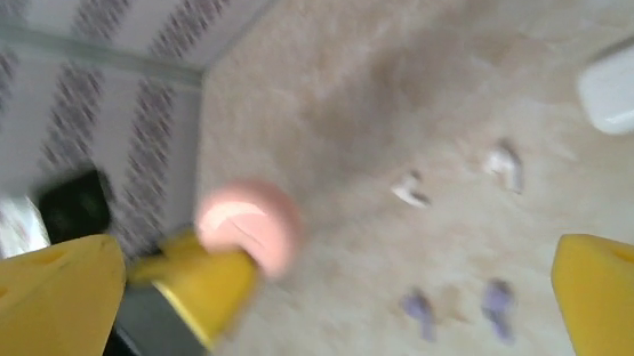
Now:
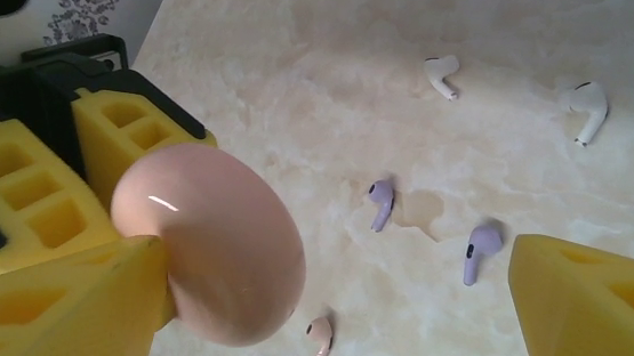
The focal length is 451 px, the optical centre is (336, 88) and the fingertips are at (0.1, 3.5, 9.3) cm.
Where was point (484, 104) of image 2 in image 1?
[447, 198]
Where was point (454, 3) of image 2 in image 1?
[393, 137]
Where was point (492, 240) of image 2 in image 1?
[501, 297]
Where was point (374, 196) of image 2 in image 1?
[410, 311]
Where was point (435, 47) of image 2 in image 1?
[396, 172]
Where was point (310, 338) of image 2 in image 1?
out of view
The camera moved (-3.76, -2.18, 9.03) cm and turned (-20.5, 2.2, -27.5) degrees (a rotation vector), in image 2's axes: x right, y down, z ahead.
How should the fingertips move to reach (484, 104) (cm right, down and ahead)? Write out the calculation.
Match in image 1: (447, 198)
Lens distortion: small
Corrected for the turn = (447, 198) rotated by (20.5, -2.2, 27.5) degrees = (402, 73)
Parallax in x = 402 - 484 = -82 px
Pixels from centre = 402 - 336 = 66 px
Depth = (focal length * move right - pixels from centre * move ahead) / parallax = (451 * (-3.76) - 66 * 9.03) / (-82) = (-1695.76 - 595.98) / (-82) = -2291.74 / (-82) = 27.9 cm
Right of the camera = (x - centre x) * depth / focal length = (484 - 336) * 27.9 / 451 = 9.2 cm
Down from the camera = (y - centre y) * depth / focal length = (104 - 88) * 27.9 / 451 = 1.0 cm
Offset = (right, down, depth) - fingertips = (9.2, 1.0, 27.9) - (0.1, 3.5, 9.3) = (9.1, -2.5, 18.6) cm
Is that point where the fingertips would close? no
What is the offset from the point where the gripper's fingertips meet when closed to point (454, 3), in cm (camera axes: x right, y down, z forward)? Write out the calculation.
Match in image 1: (393, 137)
Lens distortion: small
Corrected for the turn = (393, 137) rotated by (20.5, -2.2, 27.5) degrees = (386, -3)
Parallax in x = 386 - 454 = -68 px
Pixels from centre = 386 - 336 = 50 px
Depth = (focal length * move right - pixels from centre * move ahead) / parallax = (451 * (-3.76) - 50 * 9.03) / (-68) = (-1695.76 - 451.5) / (-68) = -2147.26 / (-68) = 31.6 cm
Right of the camera = (x - centre x) * depth / focal length = (454 - 336) * 31.6 / 451 = 8.3 cm
Down from the camera = (y - centre y) * depth / focal length = (3 - 88) * 31.6 / 451 = -6.0 cm
Offset = (right, down, depth) - fingertips = (8.3, -6.0, 31.6) - (0.1, 3.5, 9.3) = (8.2, -9.5, 22.3) cm
Is that point where the fingertips would close? no
